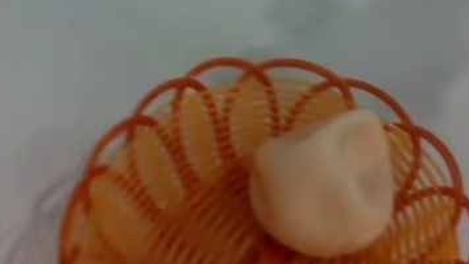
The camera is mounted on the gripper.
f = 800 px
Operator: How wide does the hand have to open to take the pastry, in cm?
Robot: 5.4
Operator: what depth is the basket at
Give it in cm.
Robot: 29.2
